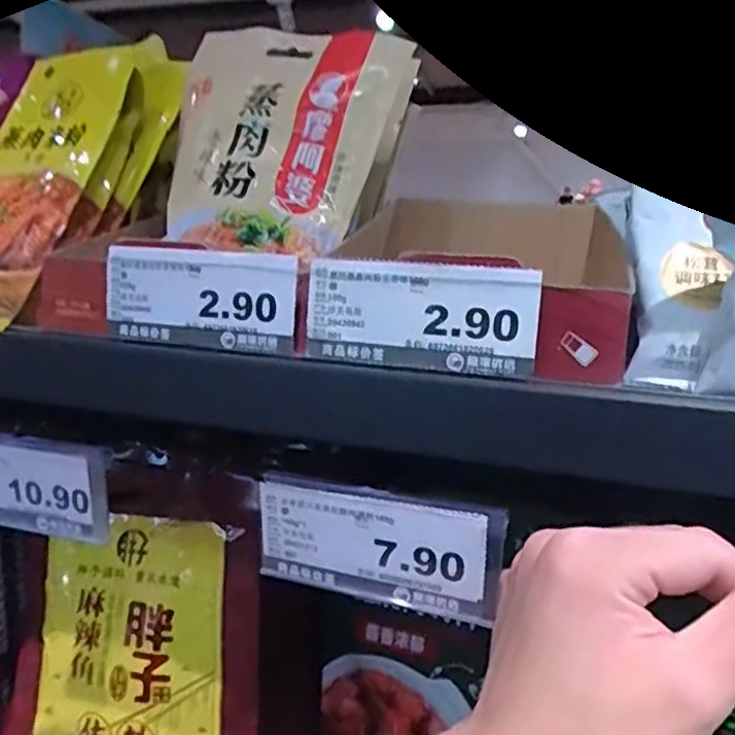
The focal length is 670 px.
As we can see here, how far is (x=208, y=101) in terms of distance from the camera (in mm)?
380

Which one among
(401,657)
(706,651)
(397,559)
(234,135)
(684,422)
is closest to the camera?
(706,651)

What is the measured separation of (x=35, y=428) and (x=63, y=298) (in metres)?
0.062

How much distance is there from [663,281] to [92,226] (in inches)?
11.44

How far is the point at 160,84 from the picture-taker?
0.403 metres

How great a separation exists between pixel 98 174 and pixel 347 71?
148 millimetres

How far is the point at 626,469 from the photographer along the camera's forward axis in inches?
8.96

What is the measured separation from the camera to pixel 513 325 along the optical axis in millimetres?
249

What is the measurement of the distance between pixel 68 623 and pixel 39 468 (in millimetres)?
145

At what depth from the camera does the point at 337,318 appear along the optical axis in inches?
10.63

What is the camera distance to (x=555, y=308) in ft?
0.816

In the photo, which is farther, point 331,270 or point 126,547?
point 126,547

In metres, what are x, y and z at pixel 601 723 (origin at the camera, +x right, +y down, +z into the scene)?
(0.064, 0.097, 0.183)

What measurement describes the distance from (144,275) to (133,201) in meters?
0.118

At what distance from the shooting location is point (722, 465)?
8.64 inches

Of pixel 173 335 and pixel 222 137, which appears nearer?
pixel 173 335

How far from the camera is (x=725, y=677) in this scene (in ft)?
0.596

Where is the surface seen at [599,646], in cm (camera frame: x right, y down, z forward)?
(6.6, 7.9, 18.9)

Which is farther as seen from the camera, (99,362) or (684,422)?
(99,362)

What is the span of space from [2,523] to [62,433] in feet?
0.231

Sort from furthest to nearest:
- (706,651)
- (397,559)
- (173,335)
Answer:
(173,335) > (397,559) > (706,651)

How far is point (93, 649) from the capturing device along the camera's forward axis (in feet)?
1.278

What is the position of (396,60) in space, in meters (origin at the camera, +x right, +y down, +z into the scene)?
(0.016, -0.166, 0.362)
